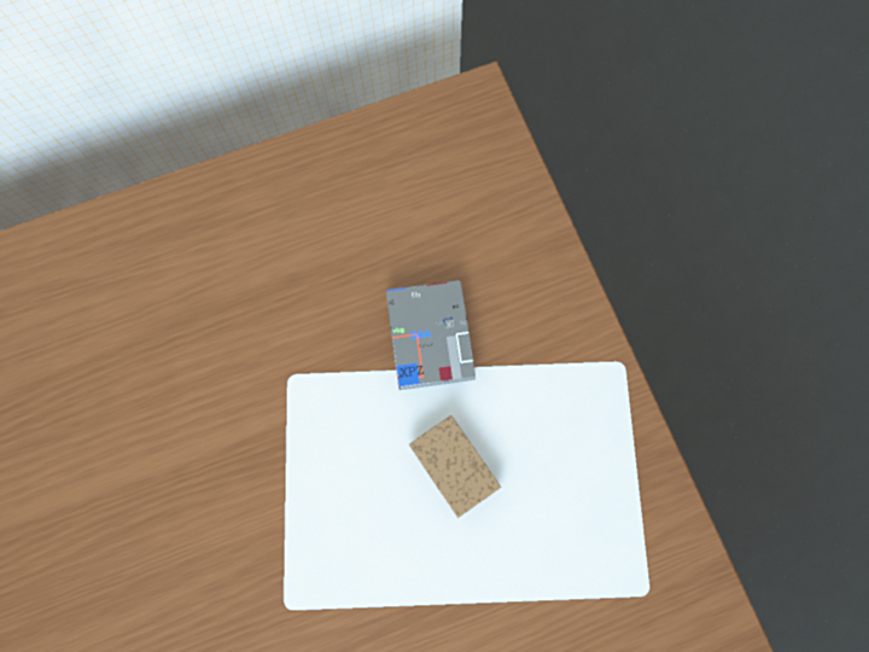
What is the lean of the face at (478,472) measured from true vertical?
90°
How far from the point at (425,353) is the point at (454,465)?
11 cm
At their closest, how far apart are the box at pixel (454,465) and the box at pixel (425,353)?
3 cm
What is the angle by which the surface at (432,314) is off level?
0°
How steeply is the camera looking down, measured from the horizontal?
74°
